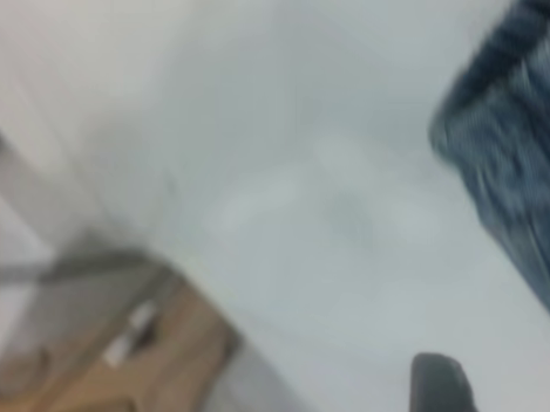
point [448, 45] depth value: 30.6 centimeters.
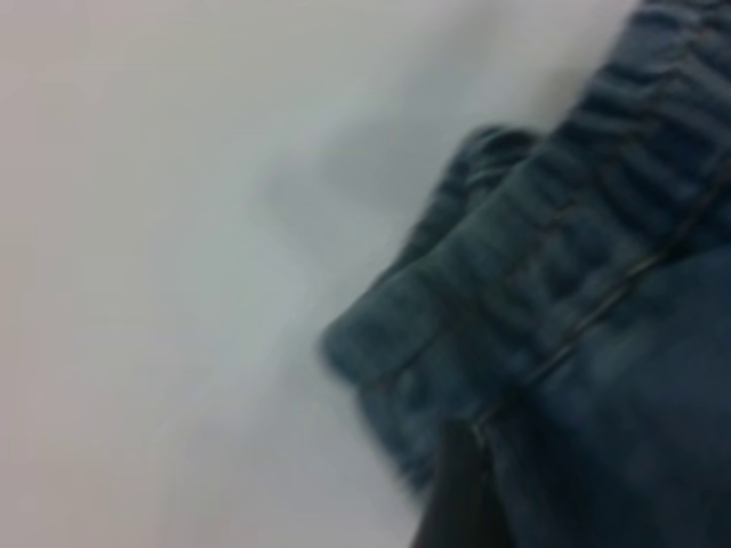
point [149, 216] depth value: 32.5 centimeters.
